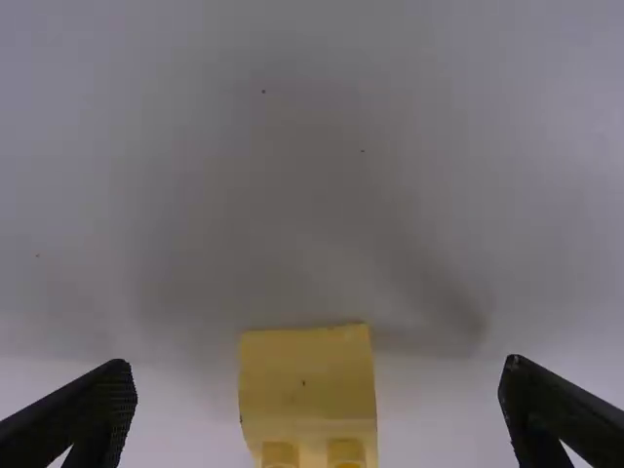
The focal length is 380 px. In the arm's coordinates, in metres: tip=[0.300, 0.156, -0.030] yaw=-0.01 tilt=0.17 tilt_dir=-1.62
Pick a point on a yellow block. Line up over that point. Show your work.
Yellow block: at (306, 384)
Spot straight below the gripper: (316, 378)
Offset right in the image ≈ -0.003 m
Offset up in the image ≈ 0.005 m
Image right, in the arm's axes = (cos(yaw), sin(yaw)) = (cos(-0.01), sin(-0.01)) = (1.000, -0.010)
Image up, in the arm's axes = (-sin(yaw), cos(yaw)) = (0.010, 1.000)
Move = offset right · image right + offset up · image up = -0.003 · (1.000, -0.010) + 0.005 · (0.010, 1.000) = (-0.003, 0.005) m
Target = tip + move = (0.300, 0.156) + (-0.003, 0.005) = (0.297, 0.161) m
Distance to move = √((-0.003)² + 0.005²) = 0.006 m
Lined up before the move (within 0.02 m)? 0.006 < 0.02, so yes
